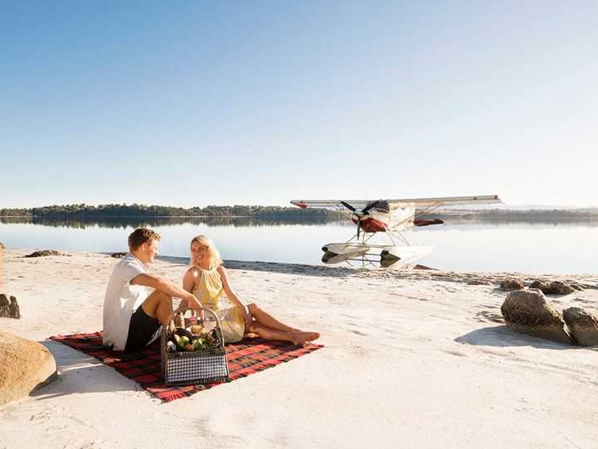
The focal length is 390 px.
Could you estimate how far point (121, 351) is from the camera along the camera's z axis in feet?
12.0

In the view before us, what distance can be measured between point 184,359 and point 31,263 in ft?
33.9

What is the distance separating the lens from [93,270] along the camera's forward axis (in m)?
9.95

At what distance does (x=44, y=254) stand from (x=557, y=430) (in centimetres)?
1497

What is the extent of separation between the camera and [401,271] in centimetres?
1171

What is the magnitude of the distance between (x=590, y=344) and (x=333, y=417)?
12.1ft

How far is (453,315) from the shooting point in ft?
19.8

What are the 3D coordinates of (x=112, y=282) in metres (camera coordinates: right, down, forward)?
(-1.62, 0.51, 3.35)

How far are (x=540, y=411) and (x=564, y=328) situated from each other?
2.45 metres

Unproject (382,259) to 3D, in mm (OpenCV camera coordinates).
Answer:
(3369, 1435, 16050)

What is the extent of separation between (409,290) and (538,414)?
17.8 ft

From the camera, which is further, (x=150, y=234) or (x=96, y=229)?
(x=96, y=229)

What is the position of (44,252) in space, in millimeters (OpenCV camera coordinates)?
(-8949, 982, 13513)

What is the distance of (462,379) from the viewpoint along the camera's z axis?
338 cm

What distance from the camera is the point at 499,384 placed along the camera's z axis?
3.29 meters

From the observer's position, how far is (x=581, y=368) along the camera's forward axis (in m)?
3.76

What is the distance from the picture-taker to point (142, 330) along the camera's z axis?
3574 millimetres

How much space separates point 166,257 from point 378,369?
13.1 meters

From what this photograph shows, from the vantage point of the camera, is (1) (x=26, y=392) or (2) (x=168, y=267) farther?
(2) (x=168, y=267)

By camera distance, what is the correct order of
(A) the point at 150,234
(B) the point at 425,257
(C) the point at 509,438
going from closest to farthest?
(C) the point at 509,438 < (A) the point at 150,234 < (B) the point at 425,257

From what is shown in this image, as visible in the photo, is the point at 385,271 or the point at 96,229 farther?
the point at 96,229

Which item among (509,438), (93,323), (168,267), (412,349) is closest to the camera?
(509,438)

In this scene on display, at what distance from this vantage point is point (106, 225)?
59.0 meters
